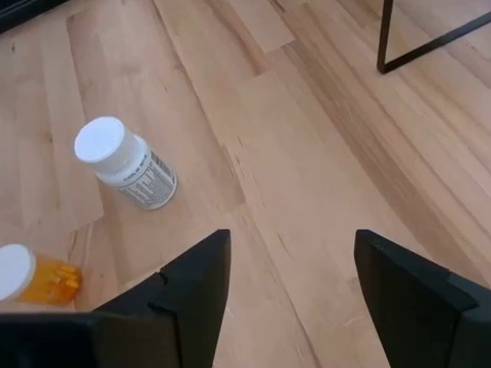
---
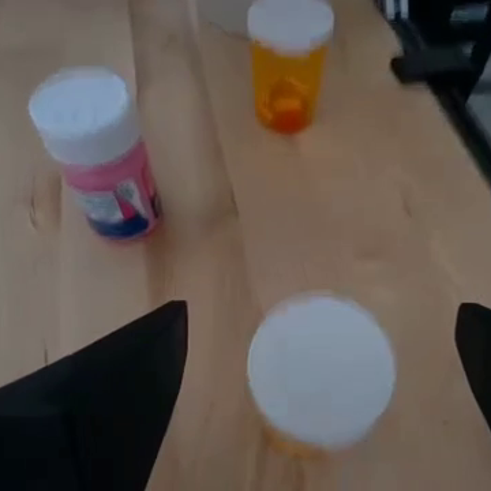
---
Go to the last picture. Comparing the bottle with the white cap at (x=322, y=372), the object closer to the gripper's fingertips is the white cap.
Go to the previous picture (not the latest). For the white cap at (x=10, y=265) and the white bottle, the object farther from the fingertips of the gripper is the white cap.
